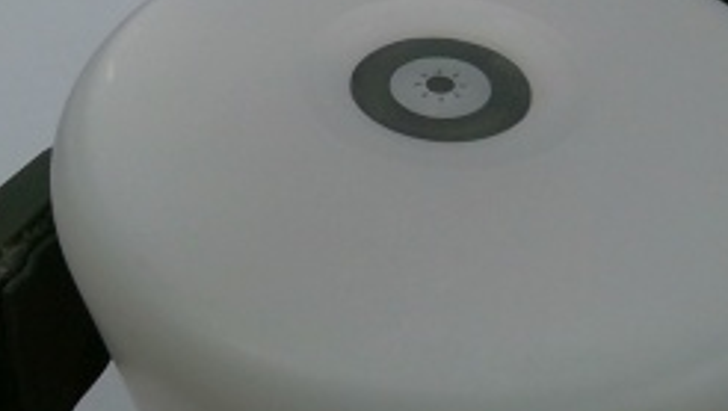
range point (637, 87) to point (412, 184) (metres)	0.031
depth order point (433, 226) vs point (60, 78) - farther	point (60, 78)
3D distance between point (96, 102) and point (433, 226) (metres)	0.042
camera-to-point (327, 146) distance (metres)	0.069
point (412, 184) z distance from camera (metres)	0.066
dist point (531, 93) to point (327, 146) (metres)	0.025
